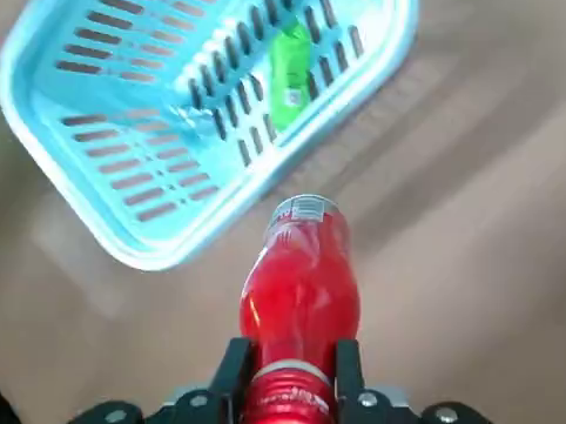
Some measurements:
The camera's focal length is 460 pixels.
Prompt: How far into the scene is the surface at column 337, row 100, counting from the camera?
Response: The surface at column 337, row 100 sits 29.1 cm from the camera.

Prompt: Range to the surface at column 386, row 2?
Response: The scene depth at the surface at column 386, row 2 is 26.9 cm.

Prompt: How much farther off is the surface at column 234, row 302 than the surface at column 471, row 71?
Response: Relative to the camera, the surface at column 234, row 302 is deeper than the surface at column 471, row 71 by 16.8 cm.

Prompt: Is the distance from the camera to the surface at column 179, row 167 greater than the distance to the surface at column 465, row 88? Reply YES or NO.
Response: YES

